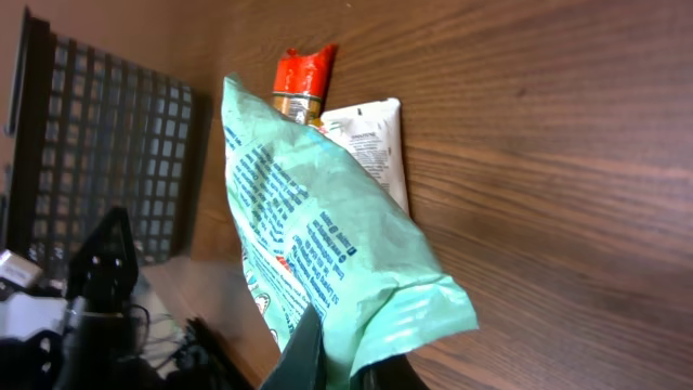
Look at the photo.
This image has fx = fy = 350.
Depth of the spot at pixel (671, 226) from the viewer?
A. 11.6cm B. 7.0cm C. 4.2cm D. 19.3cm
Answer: D
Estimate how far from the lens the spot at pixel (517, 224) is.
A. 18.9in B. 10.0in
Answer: B
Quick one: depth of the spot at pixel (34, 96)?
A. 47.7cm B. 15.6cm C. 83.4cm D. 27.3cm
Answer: A
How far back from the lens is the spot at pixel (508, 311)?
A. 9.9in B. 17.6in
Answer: A
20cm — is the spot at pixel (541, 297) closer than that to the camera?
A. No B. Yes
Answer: A
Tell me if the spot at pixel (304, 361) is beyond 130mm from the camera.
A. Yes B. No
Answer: B
